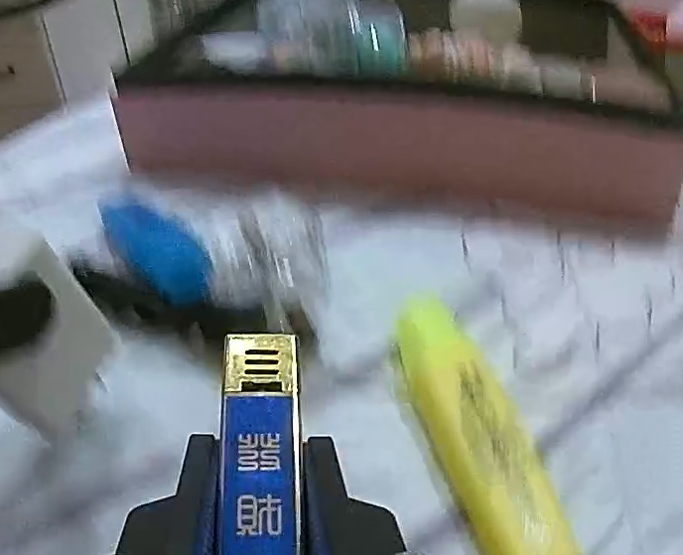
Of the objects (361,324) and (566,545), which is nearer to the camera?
(566,545)

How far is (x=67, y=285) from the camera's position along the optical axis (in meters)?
0.148

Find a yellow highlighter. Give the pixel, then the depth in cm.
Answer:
(487, 447), 15.8 cm

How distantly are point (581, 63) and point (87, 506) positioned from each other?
43.1 centimetres

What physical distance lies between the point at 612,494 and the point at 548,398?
1.54 inches

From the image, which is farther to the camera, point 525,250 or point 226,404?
point 525,250

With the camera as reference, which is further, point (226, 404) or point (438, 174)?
point (438, 174)

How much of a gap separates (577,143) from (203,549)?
0.228 m

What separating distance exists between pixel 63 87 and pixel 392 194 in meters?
0.989

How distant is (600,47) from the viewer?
40.8cm

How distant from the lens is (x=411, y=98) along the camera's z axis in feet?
0.838

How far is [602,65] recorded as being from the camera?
0.412 meters

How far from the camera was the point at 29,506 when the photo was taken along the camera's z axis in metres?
0.152

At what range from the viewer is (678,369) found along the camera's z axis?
0.188m

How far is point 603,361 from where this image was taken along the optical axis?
7.66 inches

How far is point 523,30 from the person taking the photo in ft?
1.390

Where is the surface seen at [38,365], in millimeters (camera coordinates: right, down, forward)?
(-76, 22, 140)

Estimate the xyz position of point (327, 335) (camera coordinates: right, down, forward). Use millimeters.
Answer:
(-5, 20, 209)
